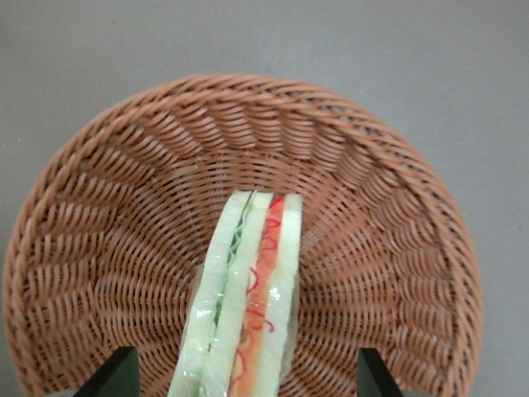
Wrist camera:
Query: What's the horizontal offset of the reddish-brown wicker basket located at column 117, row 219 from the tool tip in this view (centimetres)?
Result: 10.2 cm to the left
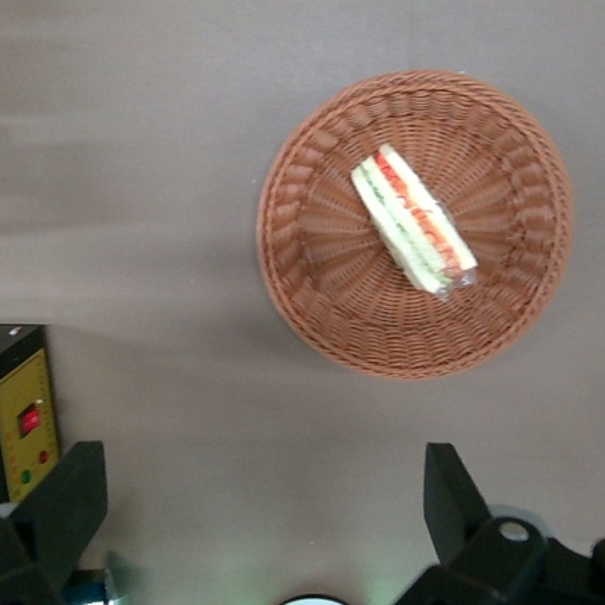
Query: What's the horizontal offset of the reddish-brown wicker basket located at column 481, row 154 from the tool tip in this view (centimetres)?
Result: 18.2 cm to the right
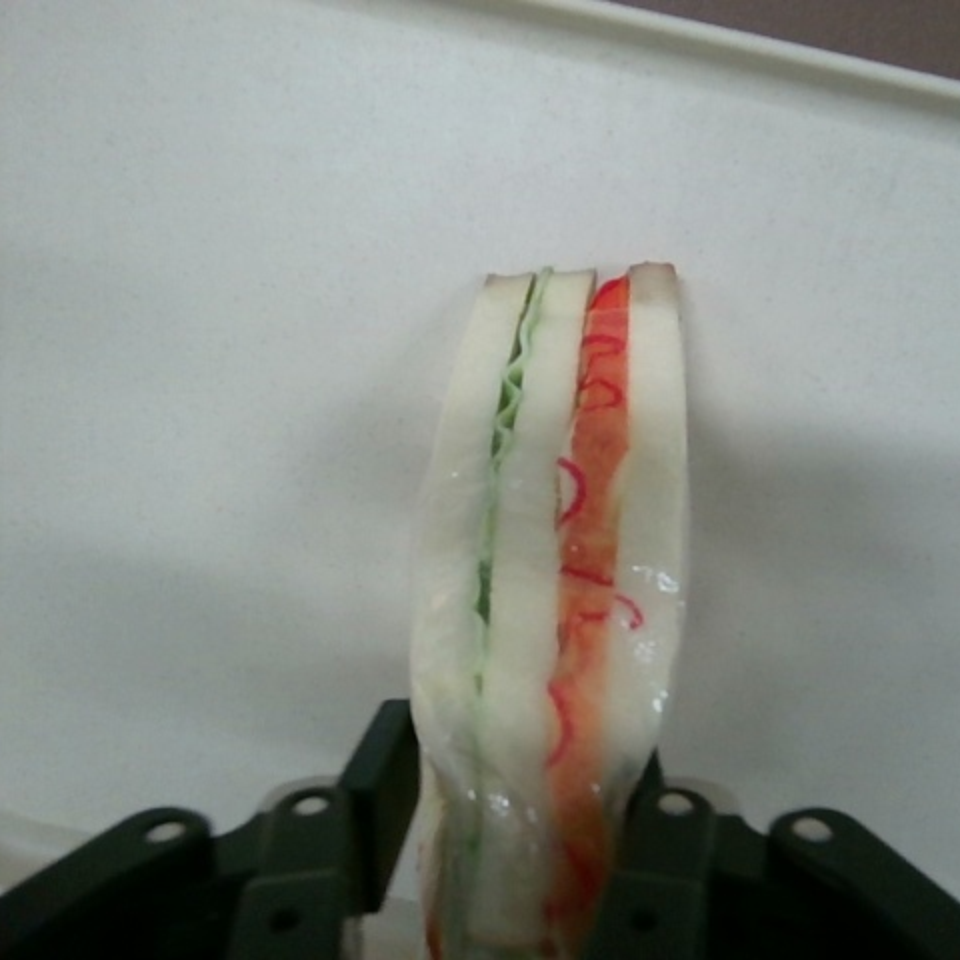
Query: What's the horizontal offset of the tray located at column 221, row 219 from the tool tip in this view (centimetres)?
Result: 7.5 cm to the left
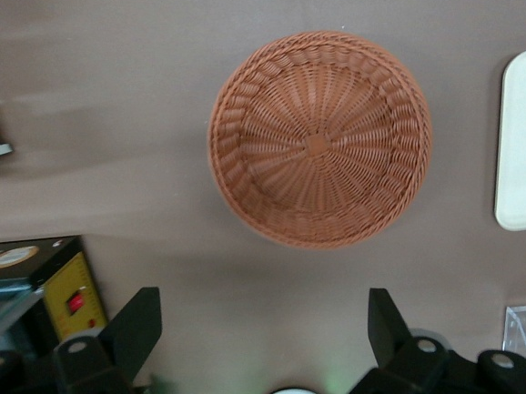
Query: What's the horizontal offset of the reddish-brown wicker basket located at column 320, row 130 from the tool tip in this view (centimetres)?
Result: 5.2 cm to the right
